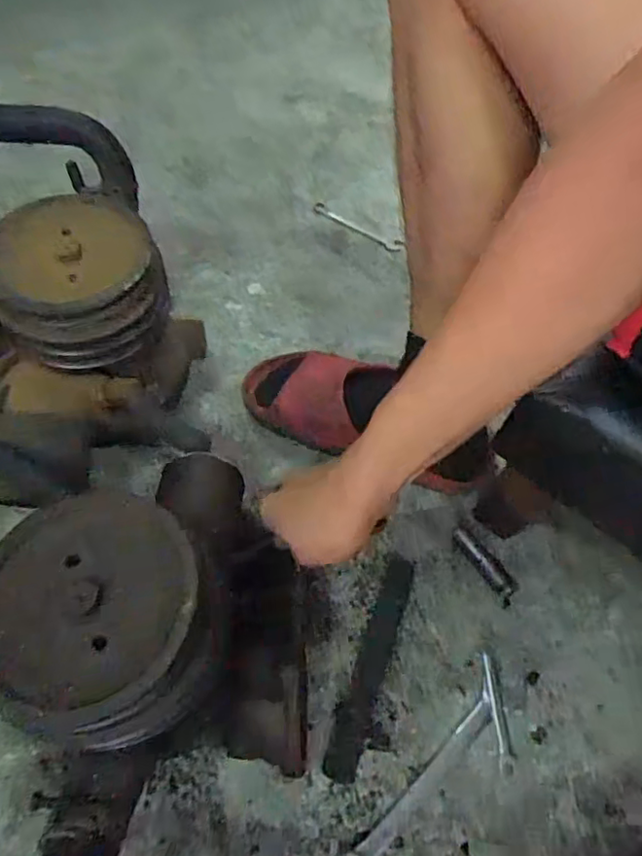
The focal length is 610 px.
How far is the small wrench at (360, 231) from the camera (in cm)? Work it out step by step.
Opposite edges: (313, 206), (403, 250)
Real size parallel to the image plane ~ 14.4 cm
Apparent size = sqrt((403 - 313)**2 + (250 - 206)**2) = 100 px
Depth = focal length * real size / apparent size = 610 * 14.4 / 100 = 87.8 cm
